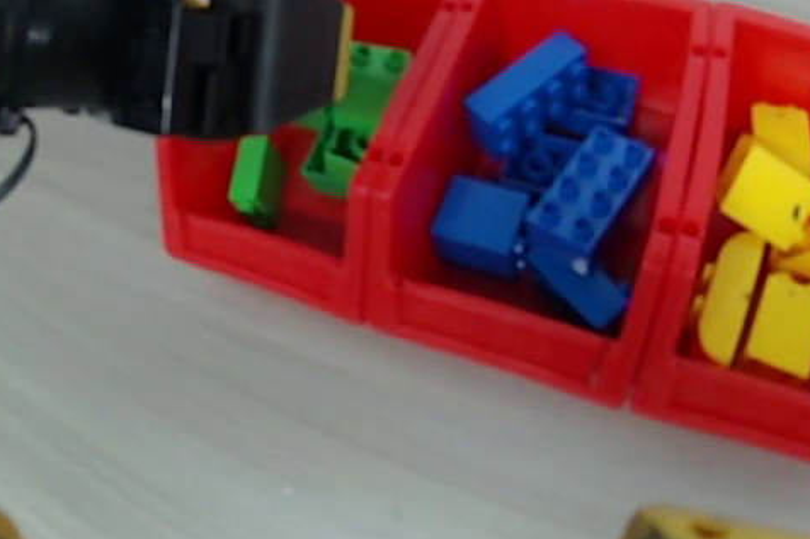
Would the blue brick seen at (479, 221) go between two walls 53mm apart? -> yes
Which sits in front relative to the camera, the yellow lego seen at (792, 315) or the blue brick seen at (479, 221)? -> The yellow lego is nearer the lens.
